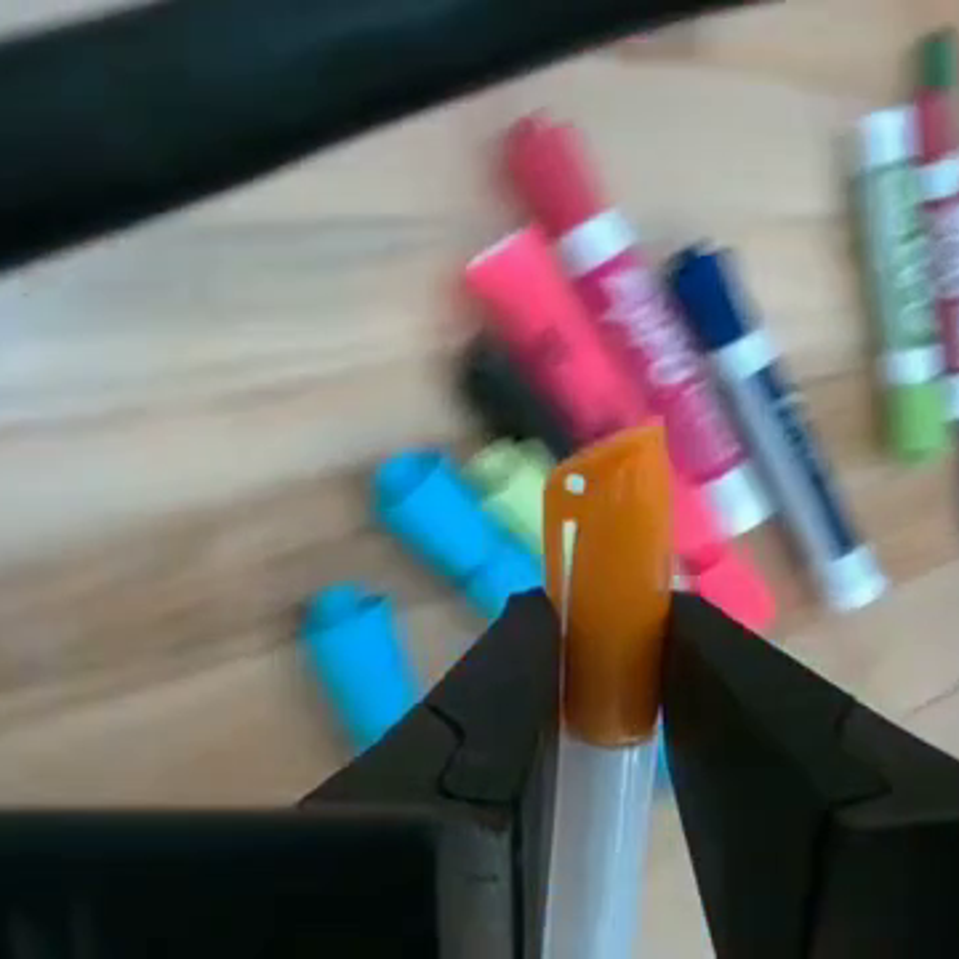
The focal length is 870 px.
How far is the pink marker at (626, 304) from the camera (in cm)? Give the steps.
Actual size ≈ 12.1 cm
Endpoints: (522, 120), (752, 525)
Size in the image = √((752 − 522)² + (525 − 120)²) = 466 px
Distance from the camera = focal length × actual size / size in the image = 870 × 12.1 / 466 = 22.6 cm
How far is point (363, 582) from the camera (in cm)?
18.8
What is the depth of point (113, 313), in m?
0.162
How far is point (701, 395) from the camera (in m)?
0.229
